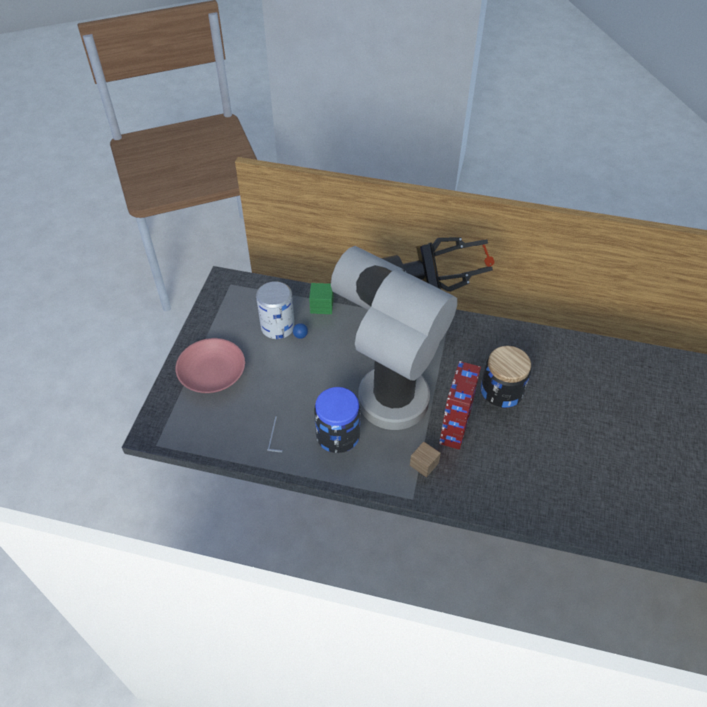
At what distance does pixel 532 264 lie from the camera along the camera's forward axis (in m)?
1.814

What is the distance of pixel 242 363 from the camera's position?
60.23 inches

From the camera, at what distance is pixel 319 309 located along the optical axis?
1.636 metres

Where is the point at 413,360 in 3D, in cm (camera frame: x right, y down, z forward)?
(10.4, 1.2, 128.1)

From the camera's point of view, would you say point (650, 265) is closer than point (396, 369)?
No

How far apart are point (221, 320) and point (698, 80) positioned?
2719 mm

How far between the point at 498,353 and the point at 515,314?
0.540 metres

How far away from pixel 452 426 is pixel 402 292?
10.86 inches

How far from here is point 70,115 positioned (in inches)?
131.40

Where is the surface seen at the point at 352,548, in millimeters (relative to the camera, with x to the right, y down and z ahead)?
(-3, 546, 2062)

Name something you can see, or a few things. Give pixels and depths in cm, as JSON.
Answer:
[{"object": "box", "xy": [459, 404], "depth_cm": 132.2}, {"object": "cube", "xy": [321, 298], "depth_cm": 161.1}]

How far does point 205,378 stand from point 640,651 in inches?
51.68

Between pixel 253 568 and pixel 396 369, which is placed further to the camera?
pixel 396 369

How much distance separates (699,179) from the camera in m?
3.067

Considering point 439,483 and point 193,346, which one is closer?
point 439,483

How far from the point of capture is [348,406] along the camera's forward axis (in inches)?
53.67

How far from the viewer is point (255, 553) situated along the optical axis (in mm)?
2053

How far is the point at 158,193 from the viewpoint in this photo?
7.541ft
